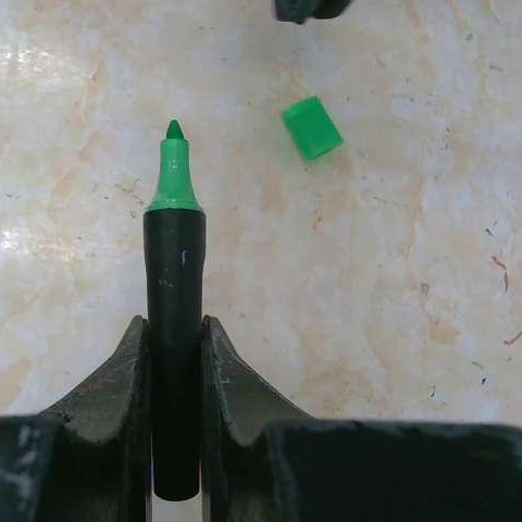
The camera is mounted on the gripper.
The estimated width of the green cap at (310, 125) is 24 mm.
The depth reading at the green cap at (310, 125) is 259 mm.
